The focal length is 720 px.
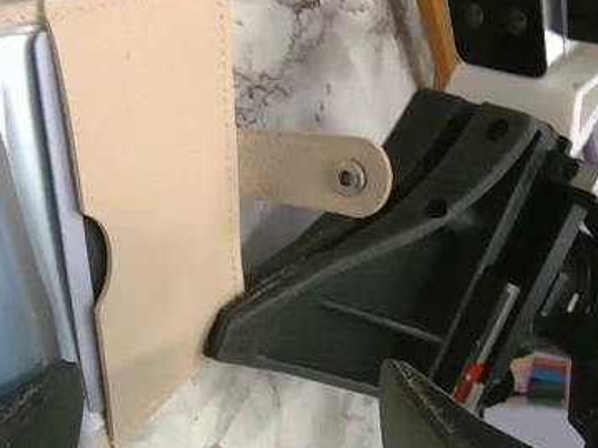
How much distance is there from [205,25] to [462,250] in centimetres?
11.3

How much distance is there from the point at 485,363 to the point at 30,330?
0.515 ft

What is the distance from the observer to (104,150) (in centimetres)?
14.7

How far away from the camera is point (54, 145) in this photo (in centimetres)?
13.5

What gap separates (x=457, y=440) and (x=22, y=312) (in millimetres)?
80

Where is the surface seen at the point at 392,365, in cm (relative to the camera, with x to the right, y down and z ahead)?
(1.8, 2.8, 13.9)

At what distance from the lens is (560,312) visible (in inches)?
10.71

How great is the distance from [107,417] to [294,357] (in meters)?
0.067

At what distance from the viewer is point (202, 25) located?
17.0cm

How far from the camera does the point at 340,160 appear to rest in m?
0.197

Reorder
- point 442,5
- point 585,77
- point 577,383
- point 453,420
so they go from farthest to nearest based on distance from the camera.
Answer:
1. point 442,5
2. point 577,383
3. point 585,77
4. point 453,420

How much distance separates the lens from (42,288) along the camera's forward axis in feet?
0.441

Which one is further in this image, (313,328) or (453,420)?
(313,328)

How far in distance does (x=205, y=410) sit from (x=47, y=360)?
0.292 ft

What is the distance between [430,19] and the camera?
404mm

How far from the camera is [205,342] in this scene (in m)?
0.201

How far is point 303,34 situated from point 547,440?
56.6cm

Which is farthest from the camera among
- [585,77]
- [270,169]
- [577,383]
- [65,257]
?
[577,383]

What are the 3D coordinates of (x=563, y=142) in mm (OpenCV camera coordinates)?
(86, -26, 243)

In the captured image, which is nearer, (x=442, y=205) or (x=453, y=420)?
(x=453, y=420)

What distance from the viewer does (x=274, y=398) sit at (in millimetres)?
266

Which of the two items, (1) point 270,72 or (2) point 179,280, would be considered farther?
(1) point 270,72

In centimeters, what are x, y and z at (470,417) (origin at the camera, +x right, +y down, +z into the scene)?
(2.6, 2.9, 10.9)
